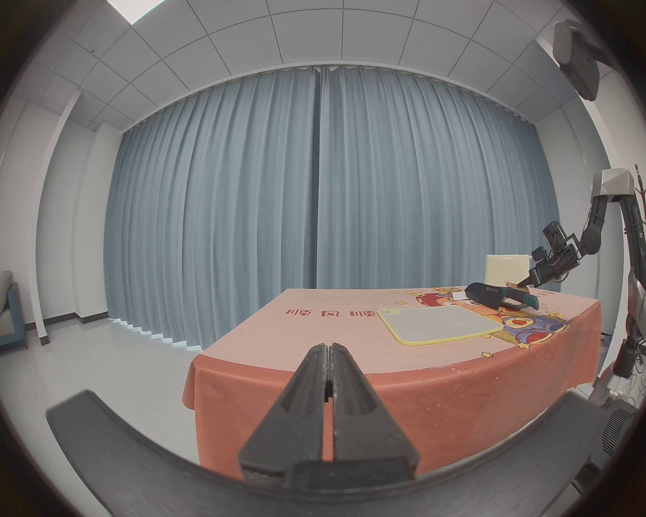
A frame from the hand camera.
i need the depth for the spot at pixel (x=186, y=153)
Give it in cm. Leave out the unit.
132.7
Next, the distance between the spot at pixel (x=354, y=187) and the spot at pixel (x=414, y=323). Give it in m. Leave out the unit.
1.126
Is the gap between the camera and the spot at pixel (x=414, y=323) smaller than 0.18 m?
Nope.
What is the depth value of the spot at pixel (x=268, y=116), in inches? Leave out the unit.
49.5
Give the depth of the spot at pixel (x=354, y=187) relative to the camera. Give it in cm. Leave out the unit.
125.2
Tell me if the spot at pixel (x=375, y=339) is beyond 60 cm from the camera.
Nope.
